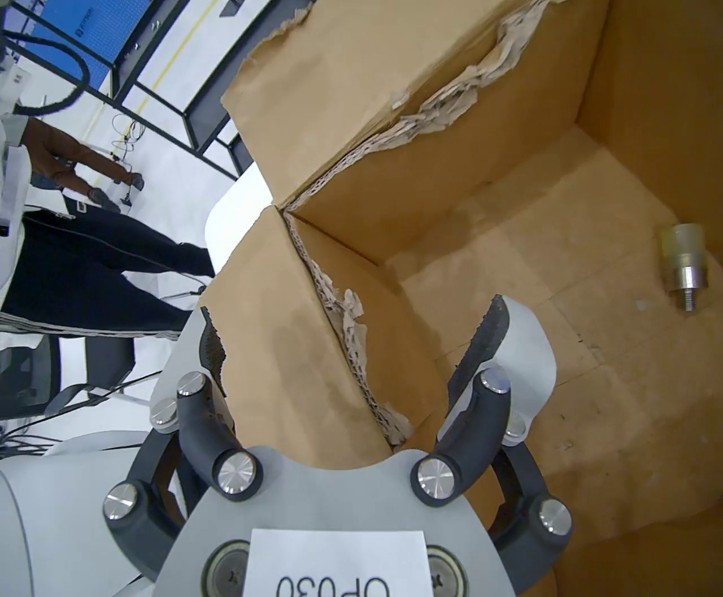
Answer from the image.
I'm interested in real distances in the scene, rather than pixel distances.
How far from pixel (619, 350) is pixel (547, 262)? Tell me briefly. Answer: roughly 91 millimeters
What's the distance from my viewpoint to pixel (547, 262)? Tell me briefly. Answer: 237 millimeters from the camera.
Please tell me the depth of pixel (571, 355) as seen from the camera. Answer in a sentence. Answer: The camera is 219 millimeters from pixel (571, 355).
